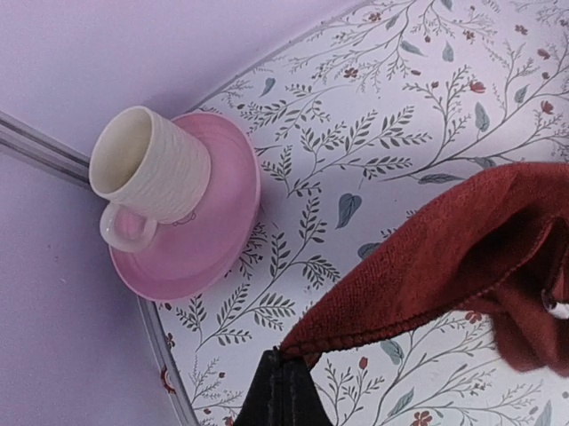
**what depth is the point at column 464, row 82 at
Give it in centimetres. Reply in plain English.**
Depth: 23.4 cm.

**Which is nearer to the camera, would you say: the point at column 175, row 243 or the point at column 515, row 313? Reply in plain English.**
the point at column 515, row 313

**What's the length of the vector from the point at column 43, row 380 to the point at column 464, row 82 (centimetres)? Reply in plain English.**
Around 47.7 cm, point to point.

